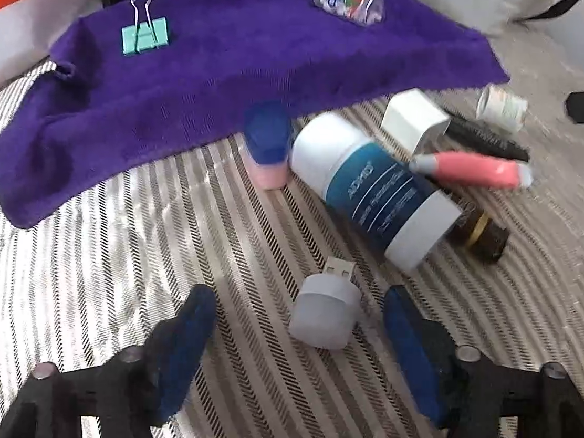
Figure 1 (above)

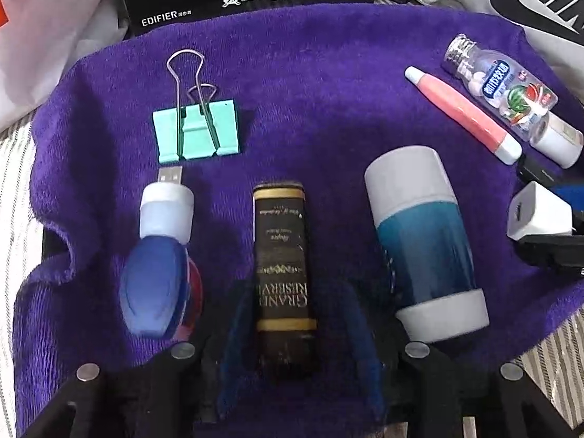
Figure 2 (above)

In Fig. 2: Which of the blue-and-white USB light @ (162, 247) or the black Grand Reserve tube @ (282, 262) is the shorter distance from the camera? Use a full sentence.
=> Between the blue-and-white USB light @ (162, 247) and the black Grand Reserve tube @ (282, 262), the one closer to the camera is the blue-and-white USB light.
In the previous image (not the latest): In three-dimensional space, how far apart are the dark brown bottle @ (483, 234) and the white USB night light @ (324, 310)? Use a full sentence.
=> Between the dark brown bottle @ (483, 234) and the white USB night light @ (324, 310), the distance is 86 millimetres.
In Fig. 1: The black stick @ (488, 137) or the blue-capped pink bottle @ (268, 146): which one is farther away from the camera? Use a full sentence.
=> Of the black stick @ (488, 137) and the blue-capped pink bottle @ (268, 146), the one sitting further away is the black stick.
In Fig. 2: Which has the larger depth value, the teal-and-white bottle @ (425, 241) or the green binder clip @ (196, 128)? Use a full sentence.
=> Ranking the teal-and-white bottle @ (425, 241) and the green binder clip @ (196, 128) by depth, the farther comes out as the green binder clip.
